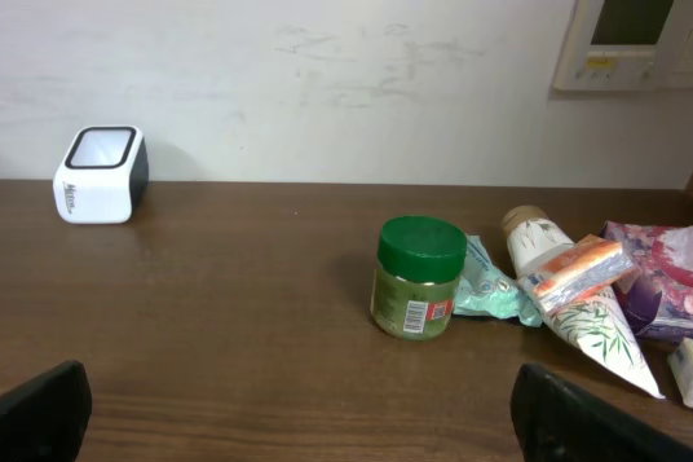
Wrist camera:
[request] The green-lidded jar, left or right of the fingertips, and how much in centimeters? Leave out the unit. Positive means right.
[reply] +9.2
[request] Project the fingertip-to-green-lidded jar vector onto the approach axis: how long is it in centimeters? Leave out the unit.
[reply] 20.9
